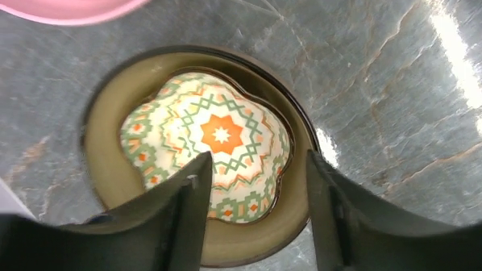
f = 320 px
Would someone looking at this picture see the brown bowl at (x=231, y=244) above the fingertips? No.
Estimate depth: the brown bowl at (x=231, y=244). About 188 millimetres from the camera.
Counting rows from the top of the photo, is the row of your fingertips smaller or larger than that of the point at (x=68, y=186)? The row number is smaller for the fingertips.
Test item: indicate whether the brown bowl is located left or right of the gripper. I'm going with left.
